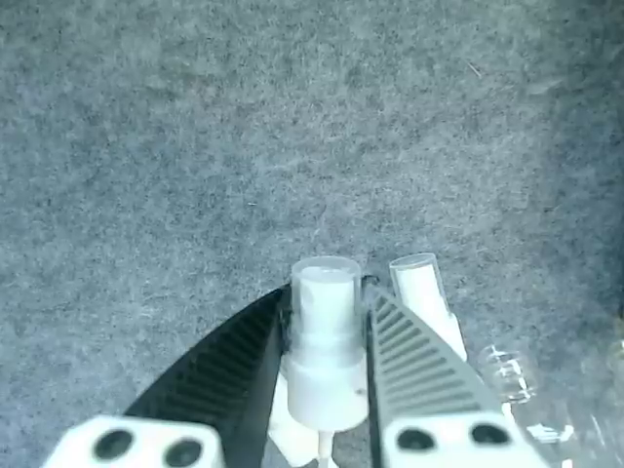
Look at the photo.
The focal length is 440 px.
1. Along the camera's optical axis, how much farther is point [460, 26] than point [129, 441]?
around 9 cm
2. Along the camera's optical axis, how much farther is point [429, 229] than point [386, 335]?
around 6 cm
3. Along the camera's optical axis, how much farther is point [576, 78] than point [213, 340]?
around 5 cm
